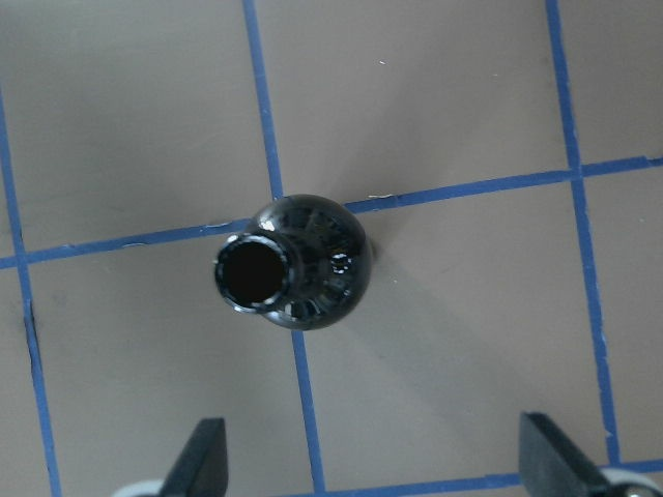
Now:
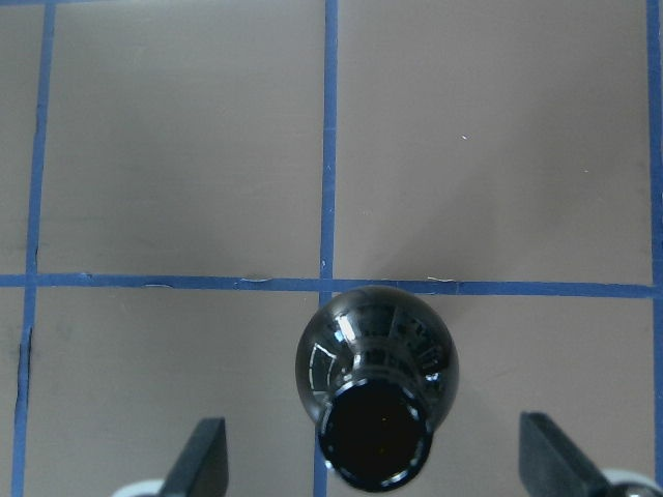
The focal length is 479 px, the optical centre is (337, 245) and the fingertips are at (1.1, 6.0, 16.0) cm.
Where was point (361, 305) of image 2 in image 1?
[285, 209]
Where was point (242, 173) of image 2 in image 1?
[189, 130]
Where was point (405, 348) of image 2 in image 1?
[318, 239]
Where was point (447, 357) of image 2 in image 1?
[359, 247]
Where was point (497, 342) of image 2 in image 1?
[438, 242]
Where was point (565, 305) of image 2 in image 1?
[494, 200]
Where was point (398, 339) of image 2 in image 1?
[314, 232]
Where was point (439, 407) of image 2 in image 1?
[356, 284]
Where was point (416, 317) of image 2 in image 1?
[332, 216]
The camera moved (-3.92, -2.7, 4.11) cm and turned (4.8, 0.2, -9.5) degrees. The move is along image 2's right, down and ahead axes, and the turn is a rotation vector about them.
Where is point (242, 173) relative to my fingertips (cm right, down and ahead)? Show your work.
In image 1: (189, 130)
Lens distortion: small
Without the rotation = (189, 130) rotated by (-4.8, -0.2, 9.5) degrees = (207, 149)
Shift in x = 207 - 242 = -35 px
Pixels from centre = 207 - 337 = -130 px
Depth = (focal length · move right - pixels from centre · move ahead) / shift = (479 · (-3.92) - (-130) · 4.11) / (-35) = (-1877.68 - (-534.3)) / (-35) = -1343.38 / (-35) = 38.4 cm
Right of the camera = (x - centre x) · depth / focal length = (242 - 337) · 38.4 / 479 = -7.6 cm
Down from the camera = (y - centre y) · depth / focal length = (173 - 245) · 38.4 / 479 = -5.8 cm
From the fingertips = (right, down, depth) - fingertips = (-7.6, -5.8, 38.4) - (1.1, 6.0, 16.0) = (-8.7, -11.8, 22.4) cm
Between the fingers? no
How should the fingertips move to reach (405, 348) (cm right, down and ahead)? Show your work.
In image 1: (318, 239)
Lens distortion: small
Without the rotation = (318, 239) rotated by (-4.8, -0.2, 9.5) degrees = (314, 276)
Shift in x = 314 - 405 = -91 px
Pixels from centre = 314 - 337 = -23 px
Depth = (focal length · move right - pixels from centre · move ahead) / shift = (479 · (-3.92) - (-23) · 4.11) / (-91) = (-1877.68 - (-94.53)) / (-91) = -1783.15 / (-91) = 19.6 cm
Right of the camera = (x - centre x) · depth / focal length = (405 - 337) · 19.6 / 479 = 2.8 cm
Down from the camera = (y - centre y) · depth / focal length = (348 - 245) · 19.6 / 479 = 4.2 cm
From the fingertips = (right, down, depth) - fingertips = (2.8, 4.2, 19.6) - (1.1, 6.0, 16.0) = (1.7, -1.8, 3.6) cm
Between the fingers? no
